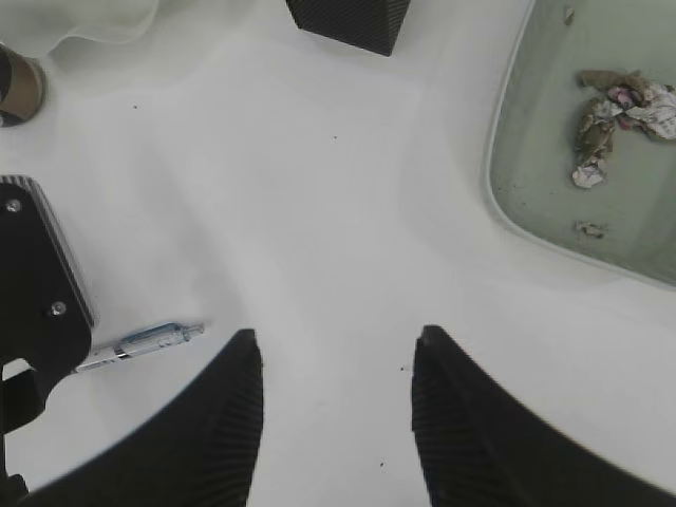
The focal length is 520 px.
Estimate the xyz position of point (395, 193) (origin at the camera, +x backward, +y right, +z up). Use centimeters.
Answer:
(-35.9, 3.8, 2.7)

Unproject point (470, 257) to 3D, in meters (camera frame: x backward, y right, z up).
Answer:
(-0.350, 0.088, -0.016)

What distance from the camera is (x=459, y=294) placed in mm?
350

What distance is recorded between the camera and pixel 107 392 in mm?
377

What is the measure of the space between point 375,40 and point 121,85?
0.192 m

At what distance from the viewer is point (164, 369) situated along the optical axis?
373mm

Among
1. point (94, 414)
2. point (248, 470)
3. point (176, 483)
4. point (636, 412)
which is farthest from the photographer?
point (94, 414)

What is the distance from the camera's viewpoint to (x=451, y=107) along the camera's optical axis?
357 millimetres

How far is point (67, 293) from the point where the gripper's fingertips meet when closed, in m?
0.143

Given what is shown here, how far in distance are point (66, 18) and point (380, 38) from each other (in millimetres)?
239

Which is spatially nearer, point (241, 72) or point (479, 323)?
point (479, 323)

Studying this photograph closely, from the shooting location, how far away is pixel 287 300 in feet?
1.194

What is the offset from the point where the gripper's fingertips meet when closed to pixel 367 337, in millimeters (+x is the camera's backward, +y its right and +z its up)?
(-235, 20, -46)

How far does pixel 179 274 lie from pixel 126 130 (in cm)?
11.4

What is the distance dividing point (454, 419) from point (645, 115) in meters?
0.310

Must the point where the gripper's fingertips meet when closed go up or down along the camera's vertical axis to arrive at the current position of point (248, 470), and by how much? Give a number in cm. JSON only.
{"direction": "down", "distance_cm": 2.1}

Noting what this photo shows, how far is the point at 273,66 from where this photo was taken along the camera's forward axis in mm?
375

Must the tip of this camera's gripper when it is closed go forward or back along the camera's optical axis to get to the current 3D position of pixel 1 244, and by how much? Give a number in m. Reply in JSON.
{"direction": "forward", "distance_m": 0.078}

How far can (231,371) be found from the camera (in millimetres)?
96

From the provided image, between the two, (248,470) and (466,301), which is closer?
(248,470)

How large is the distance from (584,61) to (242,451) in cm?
34.4

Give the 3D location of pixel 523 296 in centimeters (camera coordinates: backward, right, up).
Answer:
(-34.4, 12.1, -4.2)

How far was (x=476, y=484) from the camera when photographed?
0.074 metres

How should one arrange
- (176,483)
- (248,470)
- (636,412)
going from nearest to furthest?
1. (176,483)
2. (248,470)
3. (636,412)

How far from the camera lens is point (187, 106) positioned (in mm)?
382

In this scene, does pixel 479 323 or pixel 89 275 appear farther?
pixel 89 275

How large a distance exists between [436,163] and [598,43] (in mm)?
130
